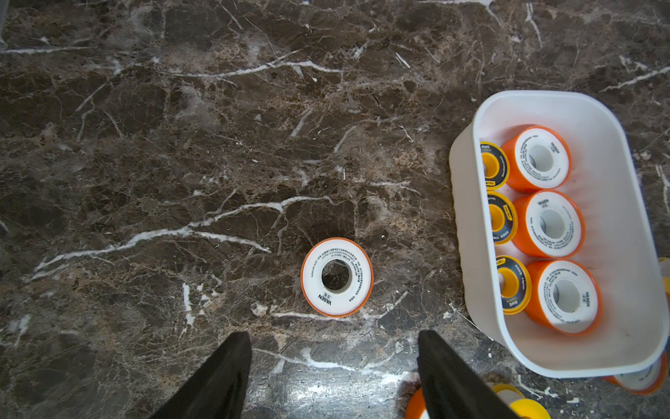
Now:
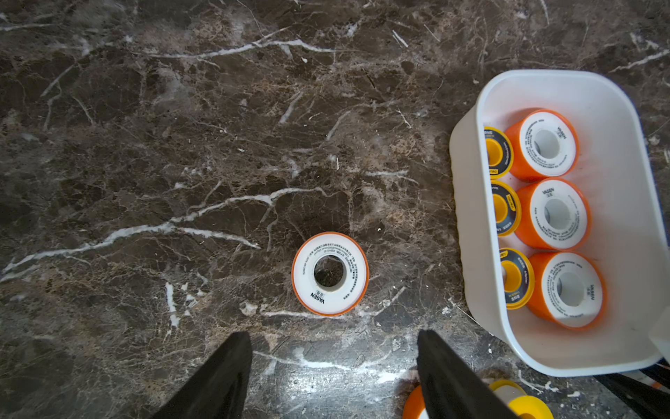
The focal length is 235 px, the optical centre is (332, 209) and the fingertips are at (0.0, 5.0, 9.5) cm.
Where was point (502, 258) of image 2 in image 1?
[500, 265]
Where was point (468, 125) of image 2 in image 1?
[465, 140]
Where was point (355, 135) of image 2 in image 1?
[360, 148]
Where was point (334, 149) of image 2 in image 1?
[341, 160]
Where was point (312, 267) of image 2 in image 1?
[320, 271]
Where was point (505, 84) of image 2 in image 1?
[500, 103]
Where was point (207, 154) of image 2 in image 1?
[224, 164]
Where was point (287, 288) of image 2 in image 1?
[296, 290]
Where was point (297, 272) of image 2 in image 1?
[305, 274]
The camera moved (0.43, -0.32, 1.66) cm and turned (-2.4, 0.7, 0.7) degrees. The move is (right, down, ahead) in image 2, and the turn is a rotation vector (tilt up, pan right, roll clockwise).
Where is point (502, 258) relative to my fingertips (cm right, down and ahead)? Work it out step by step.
In image 1: (500, 265)
Lens distortion: small
With the camera's turn undone = (500, 265) rotated by (2.4, -0.7, -0.7) degrees = (495, 252)
Disparity in x = 495 - 502 = -7 px, too small to triangulate
Depth: about 23.6 cm
Right of the camera: about 17.2 cm
Down from the camera: about 4.7 cm
From the fingertips = (right, down, depth) - fingertips = (17.2, 4.7, 23.6) - (0.0, 5.0, 9.5) = (17.2, -0.3, 14.1) cm
Between the fingers? no
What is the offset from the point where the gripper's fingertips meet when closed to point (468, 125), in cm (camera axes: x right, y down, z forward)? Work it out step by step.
In image 1: (465, 140)
Lens distortion: small
With the camera's turn undone = (465, 140) rotated by (2.4, -0.7, -0.7) degrees = (462, 128)
Disparity in x = 462 - 468 = -6 px, too small to triangulate
Depth: about 21.8 cm
Right of the camera: about 12.6 cm
Down from the camera: about -7.2 cm
From the fingertips = (right, down, depth) - fingertips = (12.6, -7.2, 21.8) - (0.0, 5.0, 9.5) = (12.6, -12.2, 12.3) cm
Between the fingers? no
